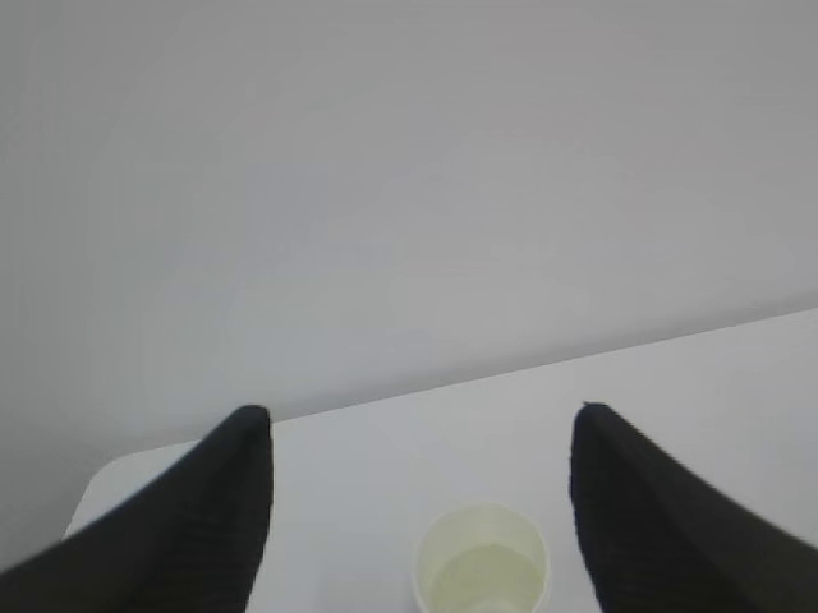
how much distance between gripper fingers and the paper cup
Roughly is fine.
Answer: About 25 centimetres.
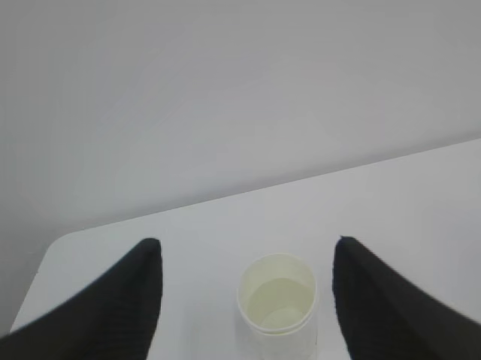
how much distance between gripper fingers and the cup seen at x=277, y=304
Roughly is fine.
Answer: About 25 centimetres.
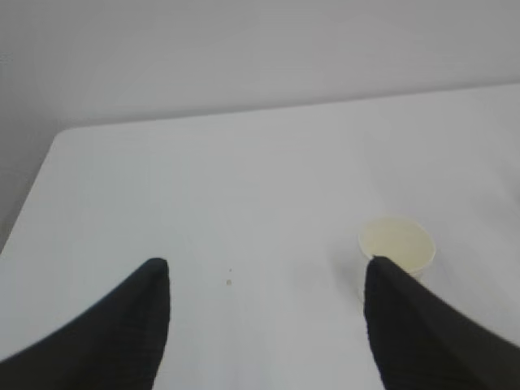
how much distance between gripper fingers and the cup
Roughly is fine.
Answer: About 35 centimetres.
